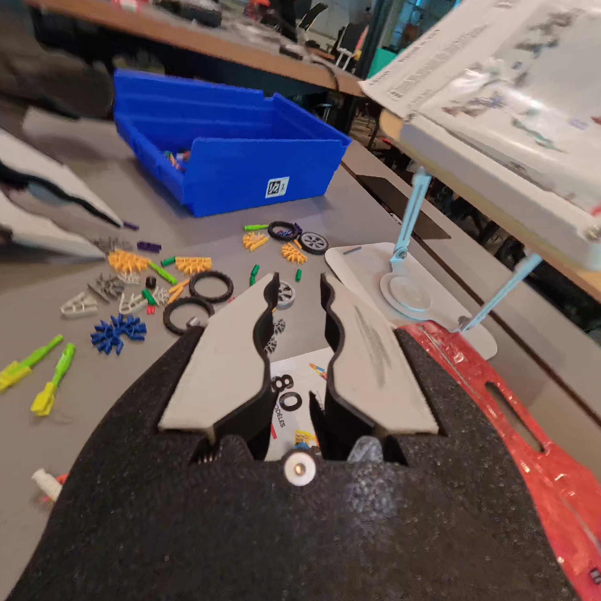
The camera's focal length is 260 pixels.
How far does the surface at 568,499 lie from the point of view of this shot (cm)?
22.0

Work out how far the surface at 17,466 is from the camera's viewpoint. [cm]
15.0

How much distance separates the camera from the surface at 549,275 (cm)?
107.9

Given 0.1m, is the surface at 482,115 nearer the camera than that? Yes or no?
no

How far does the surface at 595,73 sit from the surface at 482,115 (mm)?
76

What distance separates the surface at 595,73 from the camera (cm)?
20.3

